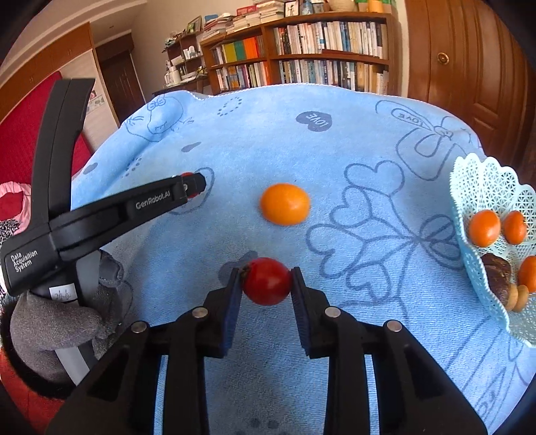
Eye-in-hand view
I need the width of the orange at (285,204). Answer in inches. Looks like 1.7 inches.
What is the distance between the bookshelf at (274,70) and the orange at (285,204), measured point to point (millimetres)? 1397 millimetres
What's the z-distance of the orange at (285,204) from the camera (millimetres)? The camera is 165 millimetres from the orange at (285,204).
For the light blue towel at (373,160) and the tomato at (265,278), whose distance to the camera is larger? I think the light blue towel.
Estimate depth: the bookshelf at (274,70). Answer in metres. 1.128 metres or so.
